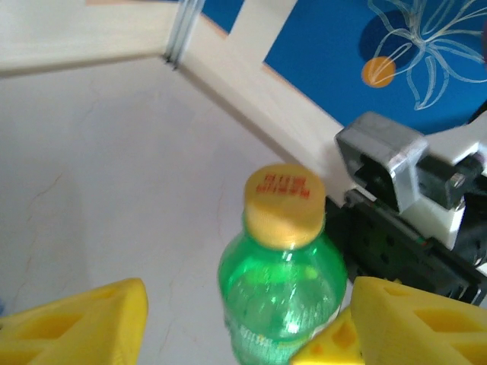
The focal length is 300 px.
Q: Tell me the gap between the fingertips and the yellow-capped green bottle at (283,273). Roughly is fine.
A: From the fingertips, the distance to the yellow-capped green bottle at (283,273) comes to 1 inch.
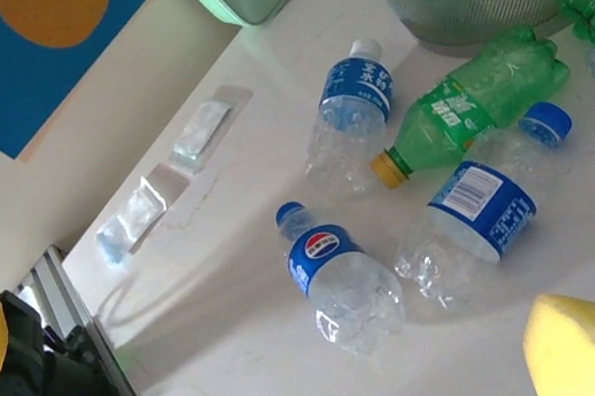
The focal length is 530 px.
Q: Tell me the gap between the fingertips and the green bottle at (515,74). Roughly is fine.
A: From the fingertips, the distance to the green bottle at (515,74) comes to 14 inches.
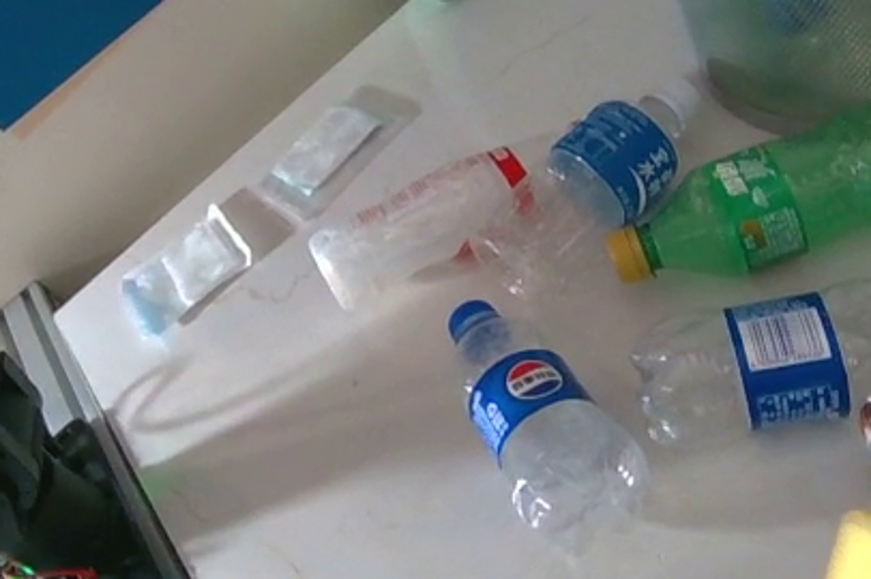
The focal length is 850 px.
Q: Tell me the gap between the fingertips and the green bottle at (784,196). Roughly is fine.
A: From the fingertips, the distance to the green bottle at (784,196) comes to 15 inches.
